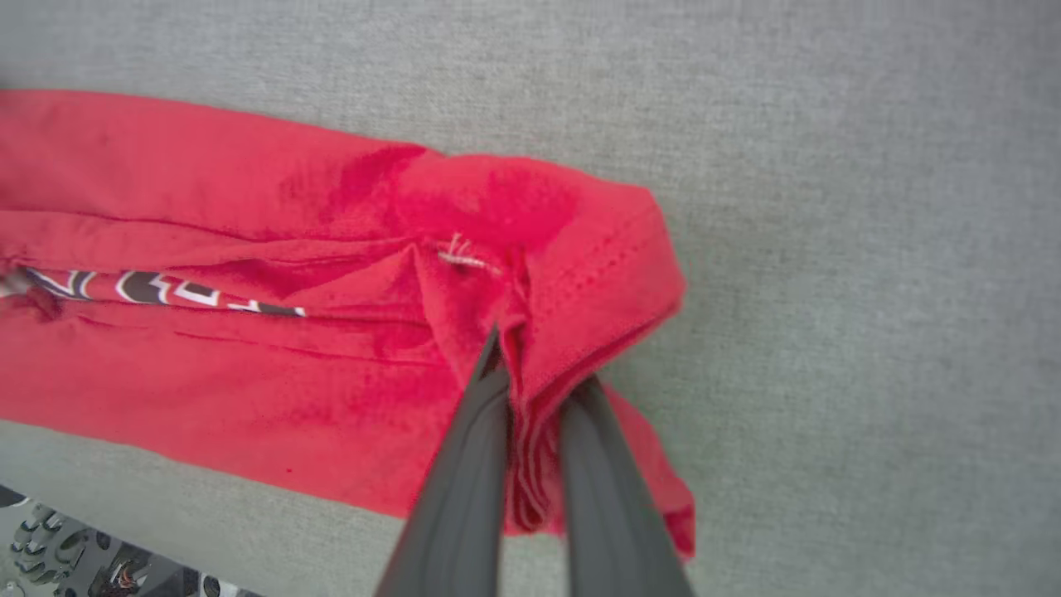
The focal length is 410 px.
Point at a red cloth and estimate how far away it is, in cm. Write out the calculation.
Pixel: (208, 191)
Opposite edges: (293, 490), (350, 135)
Apparent size = sqrt((350 - 293)^2 + (490 - 135)^2) = 360 px
True size: about 13.9 cm
Distance from the camera = focal length * true size / apparent size = 410 * 13.9 / 360 = 15.8 cm
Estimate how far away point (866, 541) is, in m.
0.124
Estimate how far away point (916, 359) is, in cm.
12.0
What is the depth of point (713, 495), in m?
0.131
